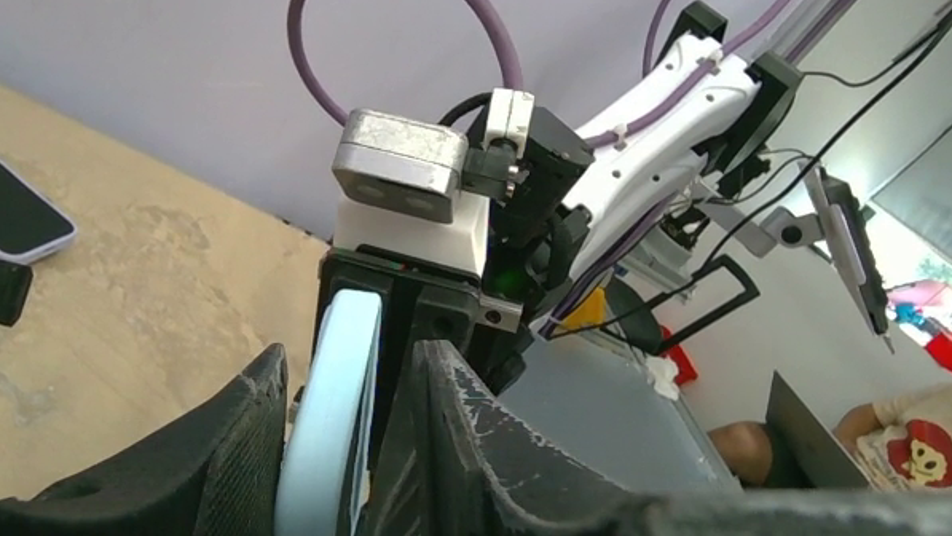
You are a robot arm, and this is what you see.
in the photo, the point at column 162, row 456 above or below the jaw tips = below
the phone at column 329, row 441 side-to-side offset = 0.5 cm left
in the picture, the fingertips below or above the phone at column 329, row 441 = above
